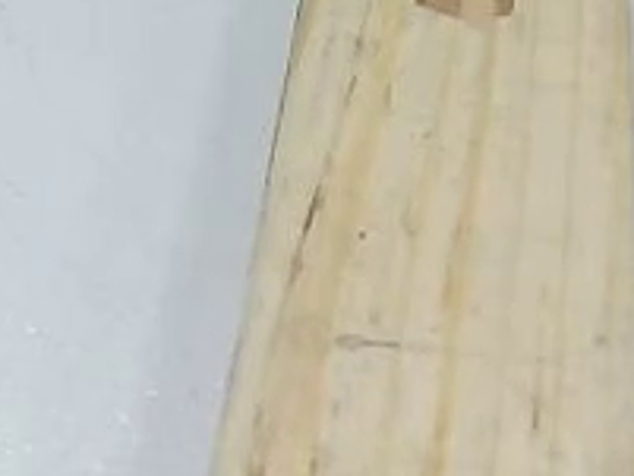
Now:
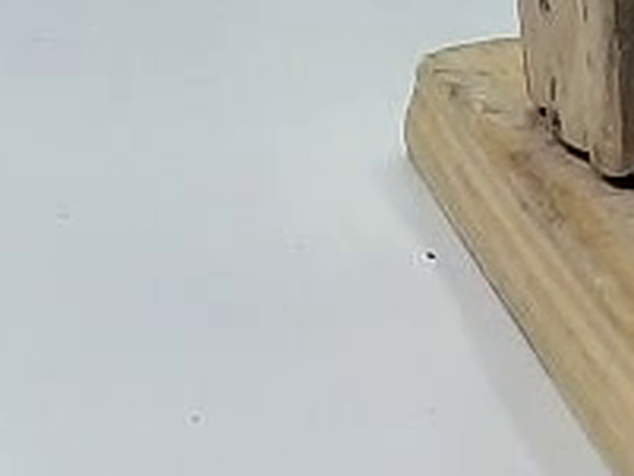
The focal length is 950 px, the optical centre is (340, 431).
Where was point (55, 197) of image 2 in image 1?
out of view
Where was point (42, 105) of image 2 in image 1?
out of view
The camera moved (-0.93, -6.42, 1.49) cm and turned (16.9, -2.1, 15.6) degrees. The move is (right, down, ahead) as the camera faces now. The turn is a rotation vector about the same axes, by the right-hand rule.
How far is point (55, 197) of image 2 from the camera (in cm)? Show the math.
Same point in image 1: out of view, so can't triangulate
Depth ≈ 22.8 cm
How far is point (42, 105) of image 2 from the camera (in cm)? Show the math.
Same point in image 1: out of view, so can't triangulate
Depth ≈ 25.9 cm
